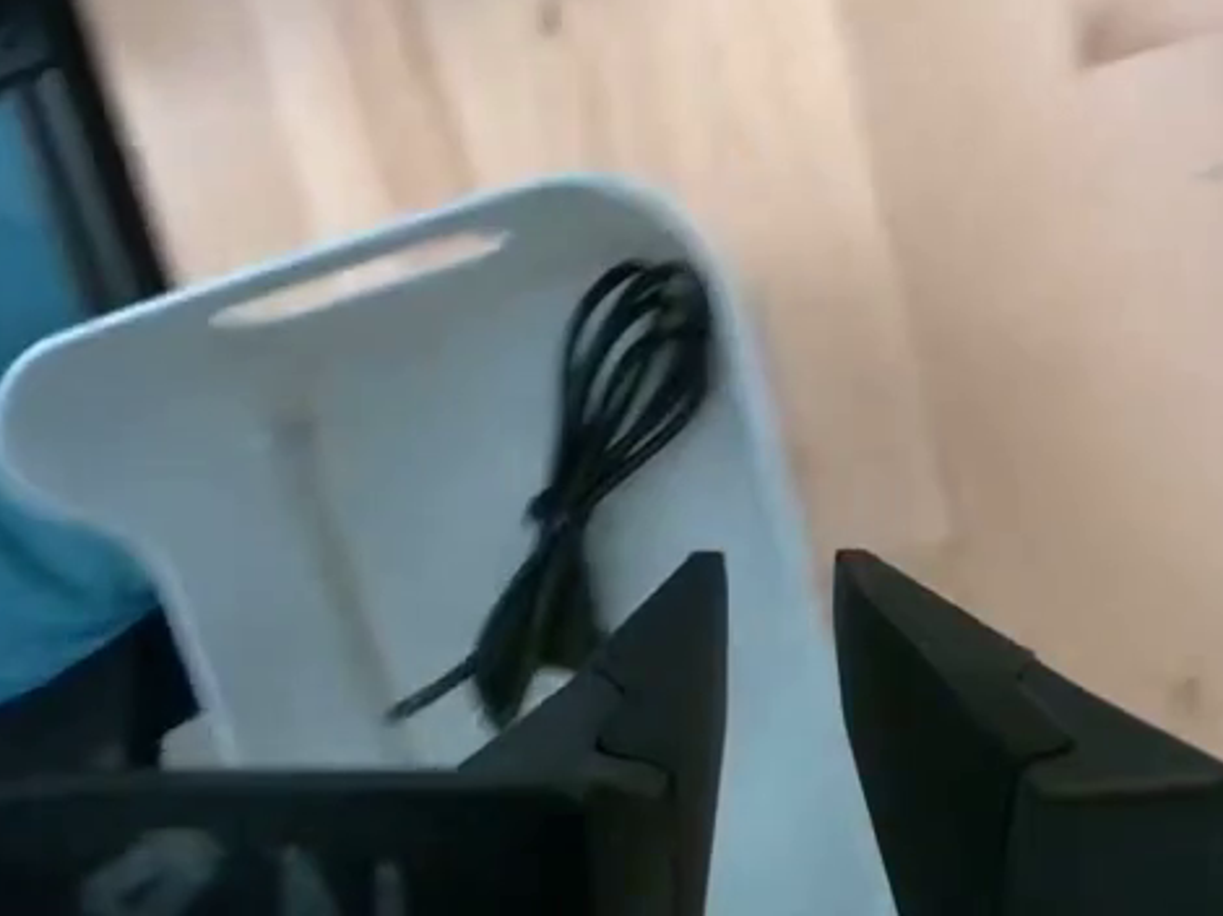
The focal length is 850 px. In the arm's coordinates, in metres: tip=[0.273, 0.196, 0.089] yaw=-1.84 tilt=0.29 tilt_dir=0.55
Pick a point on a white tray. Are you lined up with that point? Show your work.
White tray: pixel (318, 448)
Where the gripper would land: (834, 462)
Error right in the picture ≈ -0.135 m
Error up in the picture ≈ -0.001 m
Picture right, in the arm's axes = (cos(yaw), sin(yaw)) = (cos(-1.84), sin(-1.84)) = (-0.266, -0.964)
Picture up, in the arm's axes = (-sin(yaw), cos(yaw)) = (0.964, -0.266)
Move = error right · picture right + error up · picture up = -0.135 · (-0.266, -0.964) + (-0.001) · (0.964, -0.266) = (0.035, 0.130) m
Target = tip + move = (0.273, 0.196) + (0.035, 0.130) = (0.308, 0.326) m
Distance to move = √(0.035² + 0.130²) = 0.135 m
Lined up (within 0.02 m)? 0.135 ≥ 0.02, so no
